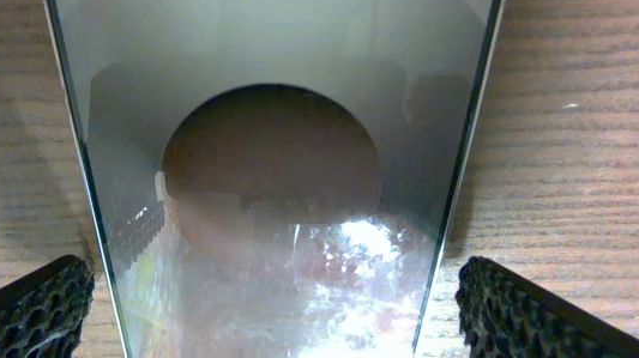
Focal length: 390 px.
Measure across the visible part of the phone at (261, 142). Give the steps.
Actual span ~ 8.5 cm
Edge pixels: (77, 142), (470, 142)
Span in pixels = 470 - 77 = 393 px
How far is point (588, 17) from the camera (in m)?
0.076
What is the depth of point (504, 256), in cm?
10.2
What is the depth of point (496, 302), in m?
0.084
